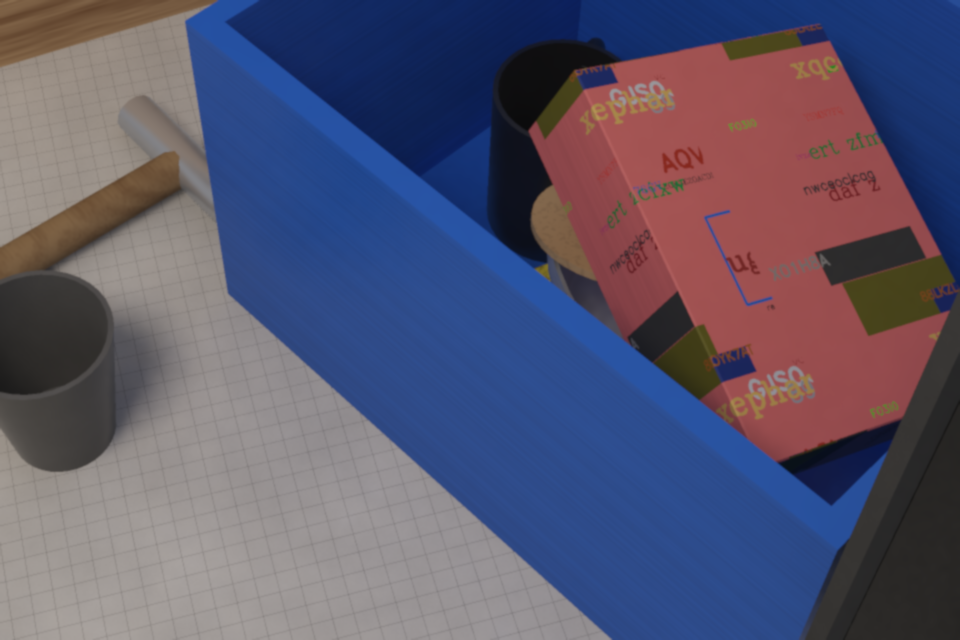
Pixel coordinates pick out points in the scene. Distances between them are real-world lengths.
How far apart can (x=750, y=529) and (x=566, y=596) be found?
20.4 cm

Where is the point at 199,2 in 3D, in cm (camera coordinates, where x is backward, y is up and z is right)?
(-110.9, 21.6, -19.1)

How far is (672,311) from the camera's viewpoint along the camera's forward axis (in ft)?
2.430

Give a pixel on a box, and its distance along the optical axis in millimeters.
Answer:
(753,237), 761 millimeters

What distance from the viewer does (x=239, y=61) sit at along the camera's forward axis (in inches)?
30.60

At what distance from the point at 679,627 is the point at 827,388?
0.136 m

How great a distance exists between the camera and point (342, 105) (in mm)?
912

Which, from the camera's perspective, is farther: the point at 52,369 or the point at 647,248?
the point at 52,369

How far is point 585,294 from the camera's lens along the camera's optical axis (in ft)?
2.944

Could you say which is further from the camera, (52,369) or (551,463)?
(52,369)

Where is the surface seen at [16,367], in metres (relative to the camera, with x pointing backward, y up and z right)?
(-0.896, -0.026, -0.254)

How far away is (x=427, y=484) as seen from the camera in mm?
897

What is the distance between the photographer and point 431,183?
1.022 meters

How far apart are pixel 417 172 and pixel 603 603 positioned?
0.321m

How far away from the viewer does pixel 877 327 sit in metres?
0.765

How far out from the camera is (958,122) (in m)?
0.860

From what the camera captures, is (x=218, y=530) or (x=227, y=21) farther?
(x=218, y=530)

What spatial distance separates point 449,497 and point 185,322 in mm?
194
